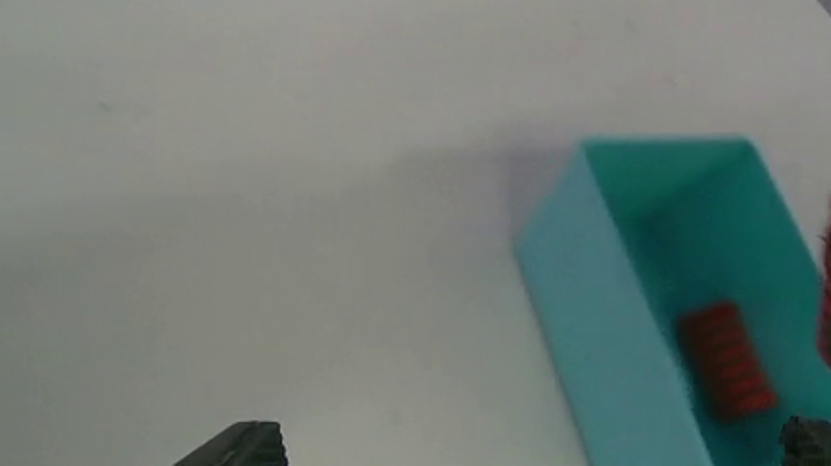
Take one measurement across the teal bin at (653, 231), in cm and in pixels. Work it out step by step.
Physical span ≈ 12.0 cm
Edge pixels: (556, 368), (809, 256)
Apparent span = √((809 − 556)² + (368 − 256)²) = 277 px
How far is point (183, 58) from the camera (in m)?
0.307
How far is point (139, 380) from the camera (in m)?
0.240
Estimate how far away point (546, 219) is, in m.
0.315
